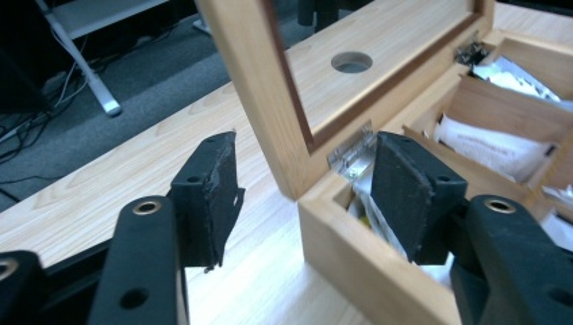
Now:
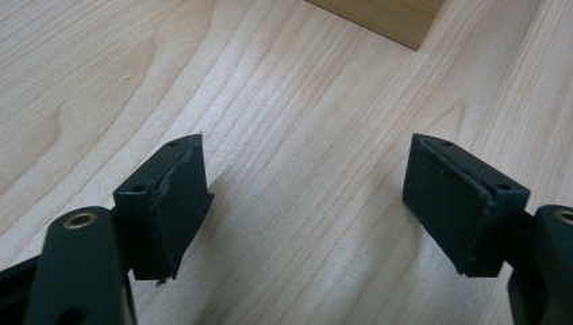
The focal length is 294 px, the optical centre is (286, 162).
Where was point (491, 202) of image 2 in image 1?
on the gripper
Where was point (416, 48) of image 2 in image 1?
out of view
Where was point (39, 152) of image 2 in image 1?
out of view
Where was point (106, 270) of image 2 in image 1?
on the gripper
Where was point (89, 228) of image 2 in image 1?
on the gripper
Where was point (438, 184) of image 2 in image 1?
on the gripper
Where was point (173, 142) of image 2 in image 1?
on the gripper
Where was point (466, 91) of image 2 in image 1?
out of view
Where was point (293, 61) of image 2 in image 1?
out of view
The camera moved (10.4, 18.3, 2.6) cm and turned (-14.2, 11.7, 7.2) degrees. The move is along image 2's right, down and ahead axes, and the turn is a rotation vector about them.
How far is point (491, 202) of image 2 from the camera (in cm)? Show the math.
Match in image 1: it moves with the camera, so can't triangulate
Estimated depth ≈ 5.6 cm
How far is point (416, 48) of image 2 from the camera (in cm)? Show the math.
Match in image 1: out of view, so can't triangulate
Estimated depth ≈ 13.1 cm
